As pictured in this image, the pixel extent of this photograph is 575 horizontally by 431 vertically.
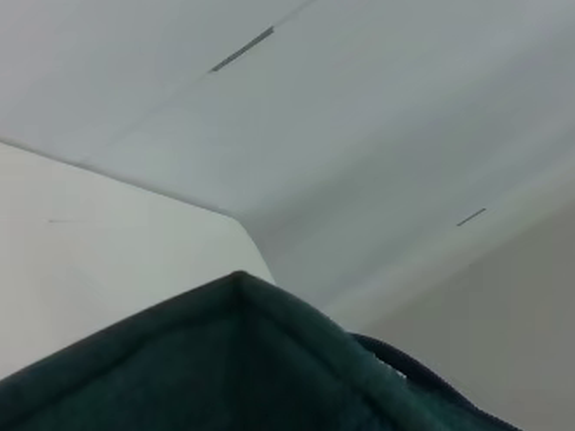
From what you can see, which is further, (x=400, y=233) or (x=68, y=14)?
(x=400, y=233)

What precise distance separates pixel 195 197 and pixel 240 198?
0.058 m

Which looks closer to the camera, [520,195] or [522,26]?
[522,26]

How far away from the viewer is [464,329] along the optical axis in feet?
4.736

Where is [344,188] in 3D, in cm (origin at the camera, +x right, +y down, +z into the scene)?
(5.0, -2.4, 92.0)

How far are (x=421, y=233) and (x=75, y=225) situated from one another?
2.128 ft

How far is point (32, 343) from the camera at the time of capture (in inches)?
18.78

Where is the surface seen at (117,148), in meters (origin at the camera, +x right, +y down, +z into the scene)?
(-0.101, -0.040, 0.636)

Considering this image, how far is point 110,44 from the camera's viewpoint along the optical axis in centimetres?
52.6

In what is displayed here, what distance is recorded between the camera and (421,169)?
3.183 feet

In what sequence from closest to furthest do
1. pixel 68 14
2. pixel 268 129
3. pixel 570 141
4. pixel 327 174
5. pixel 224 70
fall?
pixel 68 14
pixel 224 70
pixel 268 129
pixel 327 174
pixel 570 141

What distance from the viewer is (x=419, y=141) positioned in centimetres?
89.5

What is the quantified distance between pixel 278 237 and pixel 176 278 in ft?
0.937

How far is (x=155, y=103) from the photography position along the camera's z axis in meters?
0.605

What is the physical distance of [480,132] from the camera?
0.955 m

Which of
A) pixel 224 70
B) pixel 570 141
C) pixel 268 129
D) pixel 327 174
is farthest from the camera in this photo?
pixel 570 141

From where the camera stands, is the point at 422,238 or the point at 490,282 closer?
the point at 422,238

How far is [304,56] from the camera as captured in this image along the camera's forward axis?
2.110ft

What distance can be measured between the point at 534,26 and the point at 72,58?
1.271ft

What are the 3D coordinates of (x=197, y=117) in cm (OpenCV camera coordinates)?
(-5.5, -6.0, 64.9)

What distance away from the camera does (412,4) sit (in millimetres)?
647

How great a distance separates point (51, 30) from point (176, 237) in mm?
251
